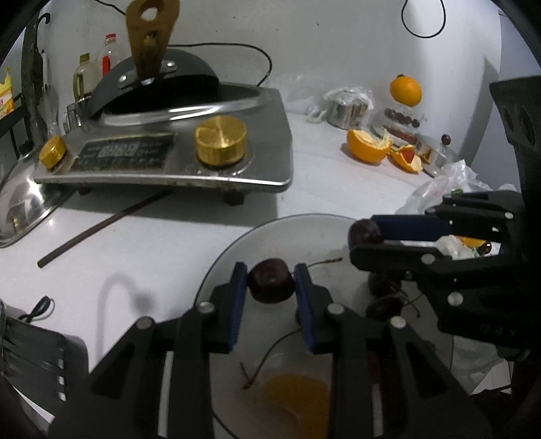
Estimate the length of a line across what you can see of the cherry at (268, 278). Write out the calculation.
Physical span ≈ 2.6 cm
Edge pixels: (262, 260), (277, 303)
Span in the image = sqrt((277 - 262)^2 + (303 - 260)^2) = 46 px
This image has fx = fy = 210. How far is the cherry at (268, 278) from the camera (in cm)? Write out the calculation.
Depth = focal length * physical span / span in the image = 210 * 2.6 / 46 = 11.9 cm
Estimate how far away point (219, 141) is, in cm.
13.1
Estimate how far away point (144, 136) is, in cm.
16.3
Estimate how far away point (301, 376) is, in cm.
9.0
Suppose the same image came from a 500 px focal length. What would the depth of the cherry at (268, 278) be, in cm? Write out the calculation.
Depth = focal length * physical span / span in the image = 500 * 2.6 / 46 = 28.3 cm
